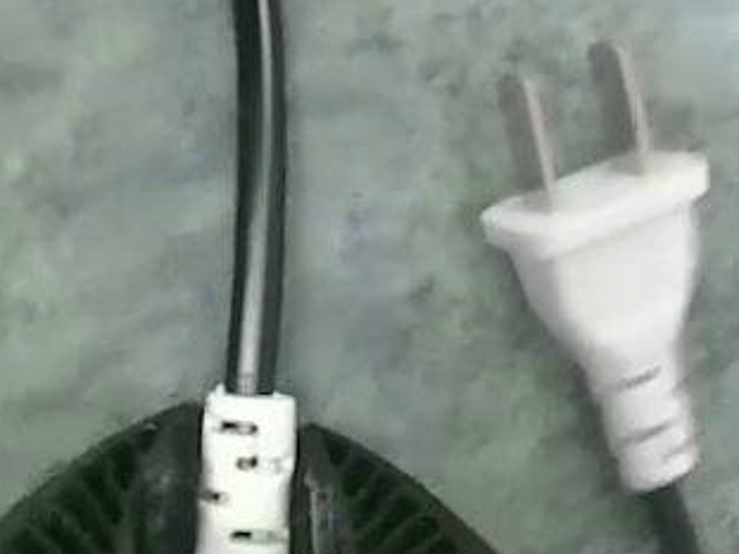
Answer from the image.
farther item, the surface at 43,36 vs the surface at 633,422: The surface at 633,422.
